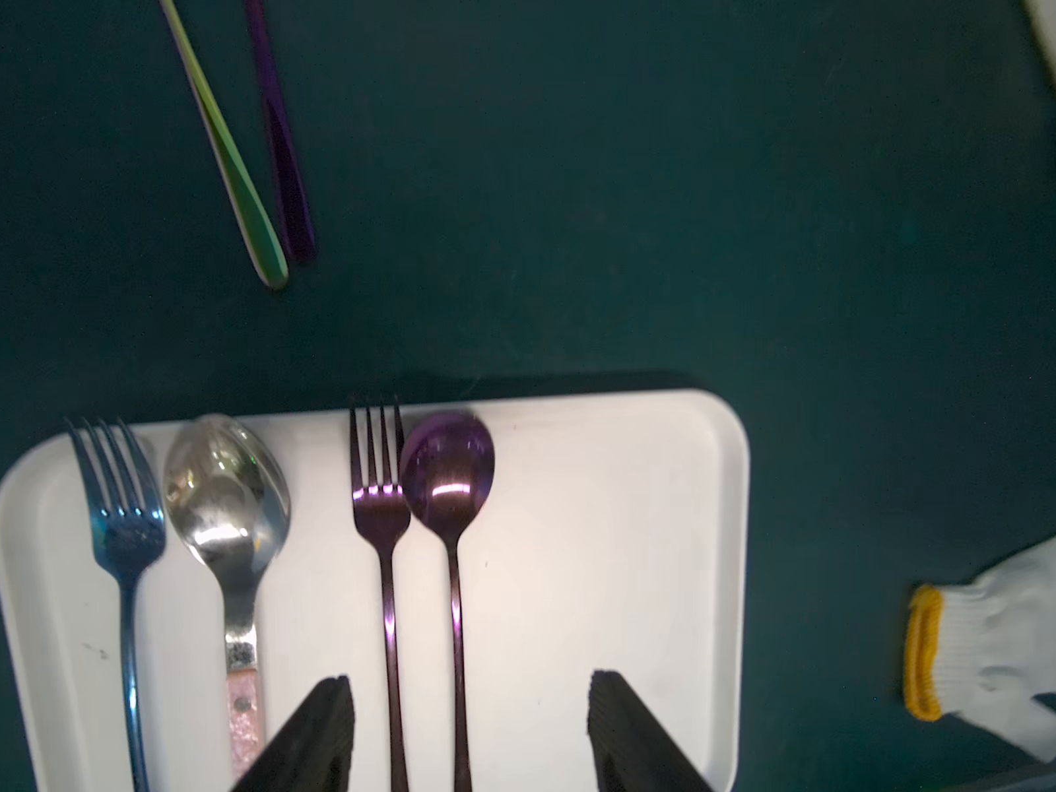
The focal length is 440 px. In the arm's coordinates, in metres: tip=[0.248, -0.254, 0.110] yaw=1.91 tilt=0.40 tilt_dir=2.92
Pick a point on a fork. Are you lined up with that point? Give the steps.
Fork: at (125, 513)
Going straight down, the gripper lands at: (426, 508)
Gap right in the image ≈ -0.112 m
Gap up in the image ≈ 0.004 m
Image right, in the arm's axes = (cos(yaw), sin(yaw)) = (cos(1.91), sin(1.91)) = (-0.333, 0.943)
Image up, in the arm's axes = (-sin(yaw), cos(yaw)) = (-0.943, -0.333)
Move = gap right * image right + gap up * image up = -0.112 * (-0.333, 0.943) + 0.004 * (-0.943, -0.333) = (0.034, -0.107) m
Goal = tip + move = (0.248, -0.254) + (0.034, -0.107) = (0.282, -0.361) m
Length of the move = sqrt(0.034^2 + (-0.107)^2) = 0.112 m
Lined up (within 0.02 m)? 0.112 >= 0.02, so no
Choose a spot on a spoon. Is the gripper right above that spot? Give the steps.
Spoon: at (226, 496)
Going straight down, the gripper lands at: (426, 508)
Gap right in the image ≈ -0.073 m
Gap up in the image ≈ 0.011 m
Image right, in the arm's axes = (cos(yaw), sin(yaw)) = (cos(1.91), sin(1.91)) = (-0.333, 0.943)
Image up, in the arm's axes = (-sin(yaw), cos(yaw)) = (-0.943, -0.333)
Move = gap right * image right + gap up * image up = -0.073 * (-0.333, 0.943) + 0.011 * (-0.943, -0.333) = (0.014, -0.073) m
Goal = tip + move = (0.248, -0.254) + (0.014, -0.073) = (0.262, -0.327) m
Length of the move = sqrt(0.014^2 + (-0.073)^2) = 0.074 m
Lined up (within 0.02 m)? 0.074 >= 0.02, so no
